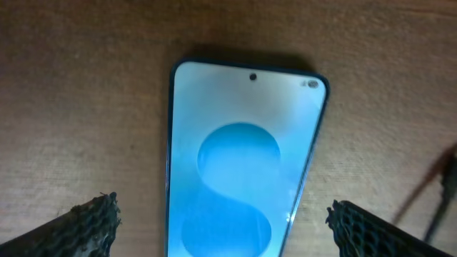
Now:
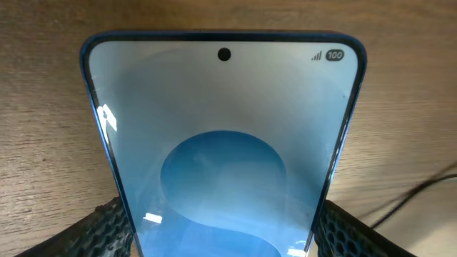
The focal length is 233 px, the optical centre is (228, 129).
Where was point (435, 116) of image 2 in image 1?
out of view
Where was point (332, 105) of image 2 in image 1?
moved
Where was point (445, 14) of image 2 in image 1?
out of view
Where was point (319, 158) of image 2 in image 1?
moved
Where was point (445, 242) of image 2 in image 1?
out of view
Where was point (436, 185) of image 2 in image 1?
out of view
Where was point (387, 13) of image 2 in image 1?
out of view
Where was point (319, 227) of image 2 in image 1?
on the gripper
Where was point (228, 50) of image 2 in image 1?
moved
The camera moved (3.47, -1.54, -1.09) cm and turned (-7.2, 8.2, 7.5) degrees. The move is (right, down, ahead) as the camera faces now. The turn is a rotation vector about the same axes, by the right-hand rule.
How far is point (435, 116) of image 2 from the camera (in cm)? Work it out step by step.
Match in image 1: out of view, so can't triangulate
Depth by eye ≈ 19.1 cm
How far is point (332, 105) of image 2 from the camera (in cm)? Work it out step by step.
Match in image 1: it moved, so can't triangulate
Depth by eye ≈ 6.4 cm
